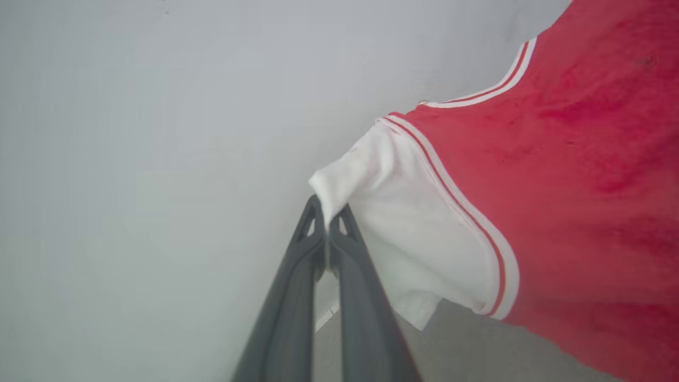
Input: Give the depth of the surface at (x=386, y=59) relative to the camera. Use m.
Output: approximately 0.435m
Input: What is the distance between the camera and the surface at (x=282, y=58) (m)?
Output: approximately 0.380m
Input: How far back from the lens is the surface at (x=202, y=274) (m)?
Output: approximately 0.464m
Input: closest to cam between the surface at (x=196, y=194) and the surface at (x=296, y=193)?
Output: the surface at (x=196, y=194)
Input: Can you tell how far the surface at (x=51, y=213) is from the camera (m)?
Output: approximately 0.332m
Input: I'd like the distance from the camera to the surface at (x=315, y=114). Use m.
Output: approximately 0.431m
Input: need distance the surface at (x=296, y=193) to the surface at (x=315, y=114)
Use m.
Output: approximately 0.145m
